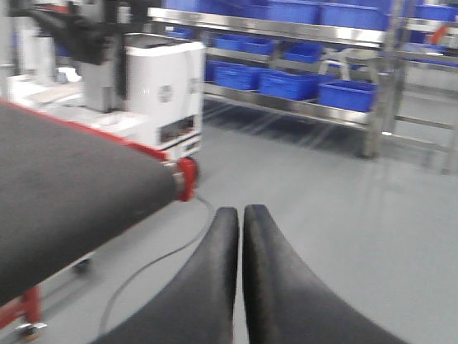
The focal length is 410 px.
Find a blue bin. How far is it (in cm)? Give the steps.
Pixel: (347, 95)
Opposite edges: (319, 90), (374, 99)
Span in pixels = √((374 − 319)² + (99 − 90)²) = 56 px
Physical span ≈ 38.4 cm
Depth = focal length × physical span / span in pixels = 410 × 38.4 / 56 = 281.1 cm
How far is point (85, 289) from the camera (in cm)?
156.6
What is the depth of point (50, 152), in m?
0.836
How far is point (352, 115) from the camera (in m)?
2.851
